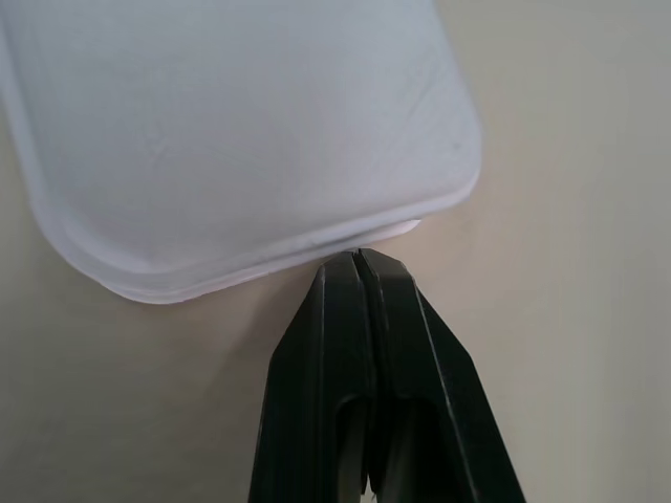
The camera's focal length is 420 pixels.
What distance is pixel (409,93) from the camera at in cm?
It's roughly 10.1cm from the lens.
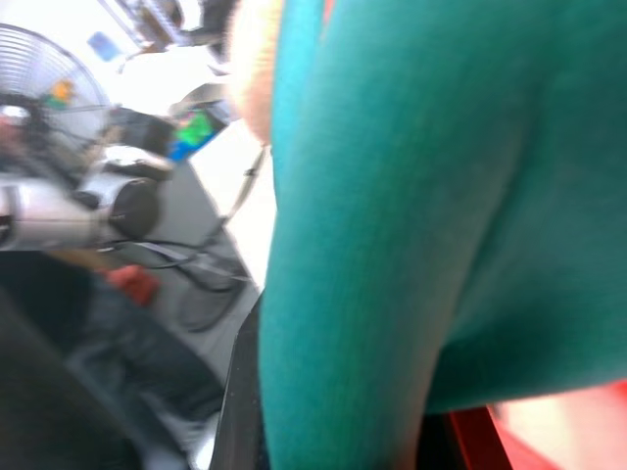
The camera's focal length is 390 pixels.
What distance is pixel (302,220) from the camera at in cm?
It's roughly 5.1cm from the lens.
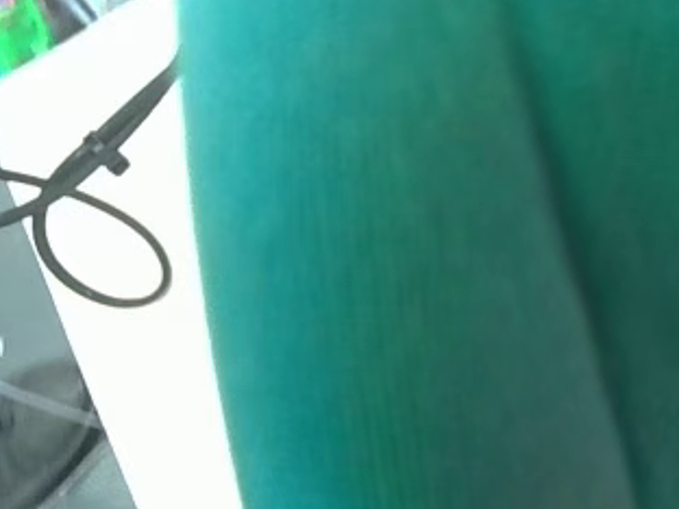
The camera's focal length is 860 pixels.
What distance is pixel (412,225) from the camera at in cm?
It's roughly 5.2cm from the lens.
